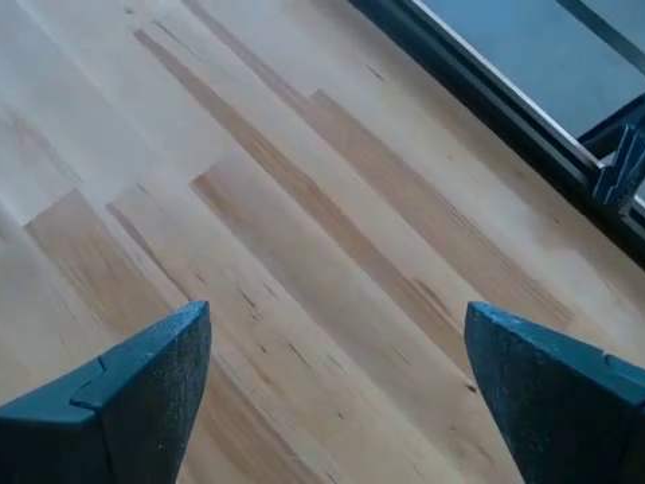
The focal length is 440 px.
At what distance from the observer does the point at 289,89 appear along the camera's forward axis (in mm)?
302

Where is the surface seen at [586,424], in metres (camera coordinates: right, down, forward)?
(0.042, 0.029, 0.070)

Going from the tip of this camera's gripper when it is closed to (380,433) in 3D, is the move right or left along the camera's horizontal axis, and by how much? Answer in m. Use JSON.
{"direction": "right", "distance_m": 0.027}

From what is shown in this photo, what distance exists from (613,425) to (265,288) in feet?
0.70

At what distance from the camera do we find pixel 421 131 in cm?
30.6

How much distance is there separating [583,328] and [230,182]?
24.4 centimetres

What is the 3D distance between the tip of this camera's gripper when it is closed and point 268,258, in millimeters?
163

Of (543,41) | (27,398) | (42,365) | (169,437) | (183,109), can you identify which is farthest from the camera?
(543,41)

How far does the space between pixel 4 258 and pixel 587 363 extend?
287mm

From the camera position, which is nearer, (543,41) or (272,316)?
(272,316)

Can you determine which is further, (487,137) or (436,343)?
(487,137)

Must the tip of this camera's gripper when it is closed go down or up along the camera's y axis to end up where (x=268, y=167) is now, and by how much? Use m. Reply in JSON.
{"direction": "up", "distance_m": 0.067}

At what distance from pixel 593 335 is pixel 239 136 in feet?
0.86

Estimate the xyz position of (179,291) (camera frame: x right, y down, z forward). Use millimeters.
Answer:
(-85, 29, 255)

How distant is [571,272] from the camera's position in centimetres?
29.3

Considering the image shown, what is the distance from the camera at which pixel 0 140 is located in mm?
263

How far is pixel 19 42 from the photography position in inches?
11.15

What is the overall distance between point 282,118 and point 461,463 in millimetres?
239

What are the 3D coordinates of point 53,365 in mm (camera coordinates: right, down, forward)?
(-150, 68, 234)

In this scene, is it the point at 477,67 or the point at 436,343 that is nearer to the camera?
the point at 436,343

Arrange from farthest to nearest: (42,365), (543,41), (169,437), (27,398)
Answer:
(543,41) > (42,365) > (169,437) > (27,398)

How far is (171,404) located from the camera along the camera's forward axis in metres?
0.08

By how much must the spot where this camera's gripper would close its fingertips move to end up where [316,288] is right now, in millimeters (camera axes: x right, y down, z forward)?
(-10, 9, 157)

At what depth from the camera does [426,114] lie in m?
0.31

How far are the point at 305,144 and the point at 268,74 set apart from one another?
0.06m

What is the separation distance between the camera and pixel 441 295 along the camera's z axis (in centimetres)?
27.7

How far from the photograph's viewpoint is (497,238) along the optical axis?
0.959ft
